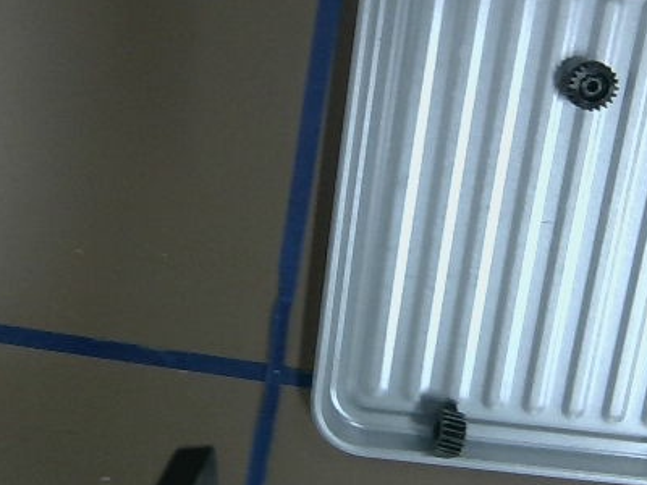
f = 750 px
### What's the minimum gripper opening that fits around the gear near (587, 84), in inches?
Roughly 1.0 inches.

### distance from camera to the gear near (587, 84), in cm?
Close to 33.7 centimetres.

